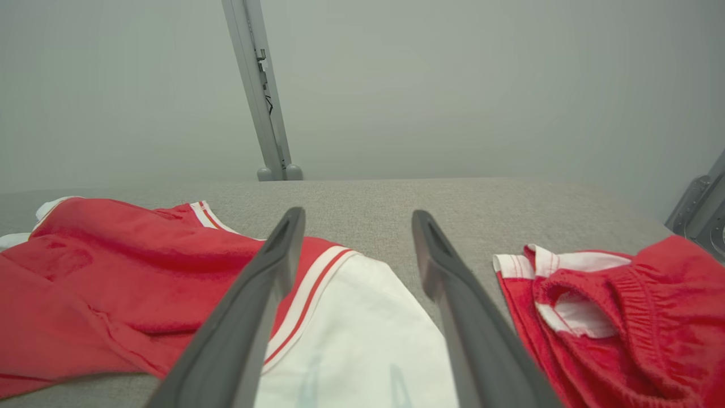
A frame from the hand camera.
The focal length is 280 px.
(1) In terms of depth, which comes first from the camera: the point at <665, 42> or the white sleeve at <351, 328>?
Solution: The closer one is the white sleeve at <351, 328>.
(2) I'd like to know the distance between the point at <322, 222> and the white sleeve at <351, 328>.
Solution: I get 135 millimeters.
(3) Measure the point at <331, 98> to the point at <335, 53>, straight line.
Solution: Around 91 millimeters.
(4) Find how much deeper the point at <331, 98> is than the point at <171, 307> in this image.
Solution: 409 millimeters.
(5) What distance is the point at <355, 184> from the camera at?
Solution: 386 millimeters.
(6) what is distance of the point at <305, 360> to the camera
Solution: Around 168 millimeters.
(7) Work out how far the point at <335, 53> is from the camera's viewpoint.
Solution: The camera is 559 millimeters from the point at <335, 53>.
